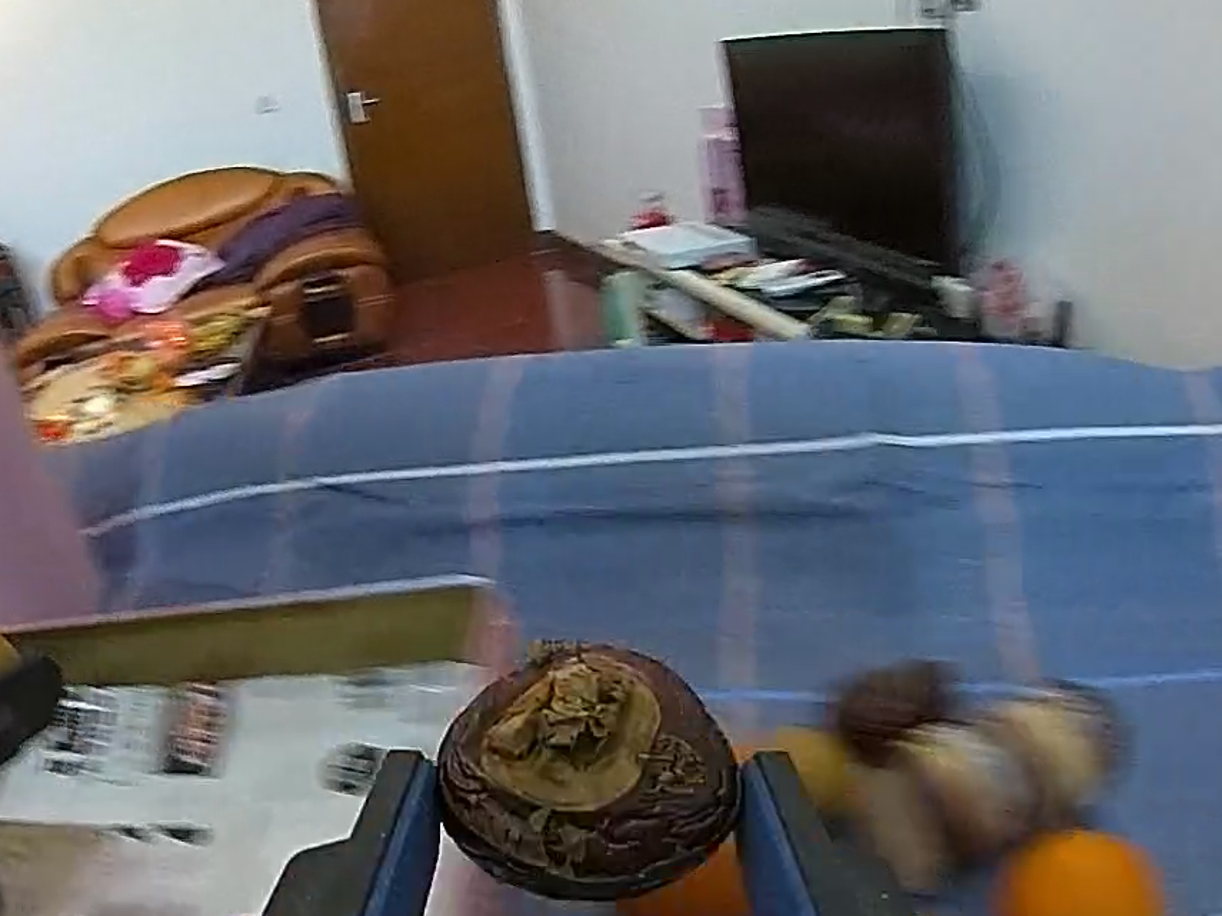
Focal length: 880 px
Planning a pinch grasp on the dark fruit at pixel (582, 778): how wide is it?
roughly 0.036 m
